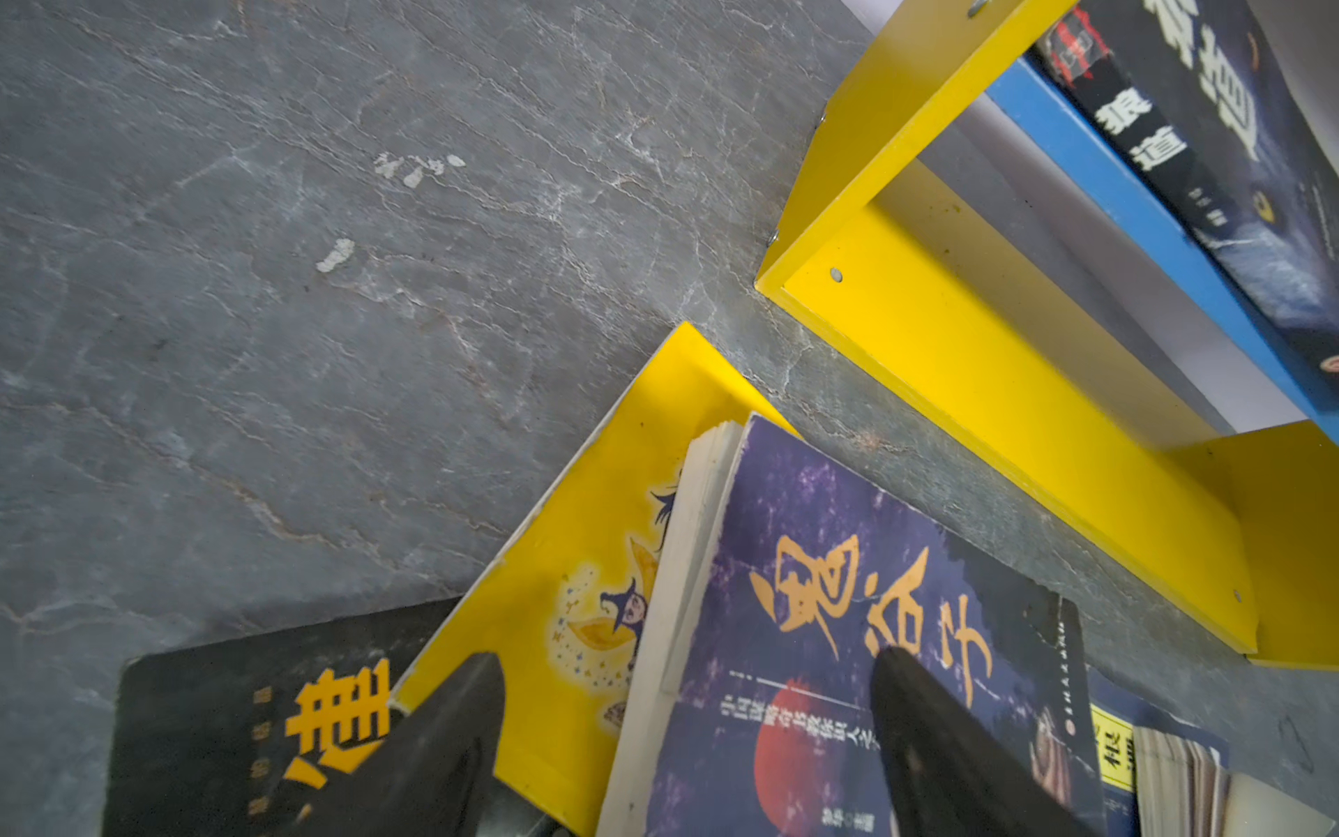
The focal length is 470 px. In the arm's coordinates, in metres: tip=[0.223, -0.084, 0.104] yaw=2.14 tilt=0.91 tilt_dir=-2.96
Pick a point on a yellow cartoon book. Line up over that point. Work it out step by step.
Yellow cartoon book: at (551, 608)
Spot straight below the gripper: (590, 655)
Gap right in the image ≈ -0.013 m
Gap up in the image ≈ 0.013 m
Image right, in the arm's axes = (cos(yaw), sin(yaw)) = (cos(2.14), sin(2.14)) = (-0.539, 0.842)
Image up, in the arm's axes = (-sin(yaw), cos(yaw)) = (-0.842, -0.539)
Move = gap right · image right + gap up · image up = -0.013 · (-0.539, 0.842) + 0.013 · (-0.842, -0.539) = (-0.004, -0.018) m
New position = tip + move = (0.223, -0.084) + (-0.004, -0.018) = (0.219, -0.102) m
Length of the move = √((-0.004)² + (-0.018)²) = 0.018 m
Lined up already (within 0.02 m)? 0.018 < 0.02, so yes
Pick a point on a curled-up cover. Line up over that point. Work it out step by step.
Curled-up cover: at (839, 573)
Spot straight below the gripper: (590, 655)
Gap right in the image ≈ 0.076 m
Gap up in the image ≈ 0.022 m
Image right, in the arm's axes = (cos(yaw), sin(yaw)) = (cos(2.14), sin(2.14)) = (-0.539, 0.842)
Image up, in the arm's axes = (-sin(yaw), cos(yaw)) = (-0.842, -0.539)
Move = gap right · image right + gap up · image up = 0.076 · (-0.539, 0.842) + 0.022 · (-0.842, -0.539) = (-0.059, 0.052) m
New position = tip + move = (0.223, -0.084) + (-0.059, 0.052) = (0.164, -0.032) m
Length of the move = √((-0.059)² + 0.052²) = 0.079 m
Lined up already (within 0.02 m)? 0.079 ≥ 0.02, so no
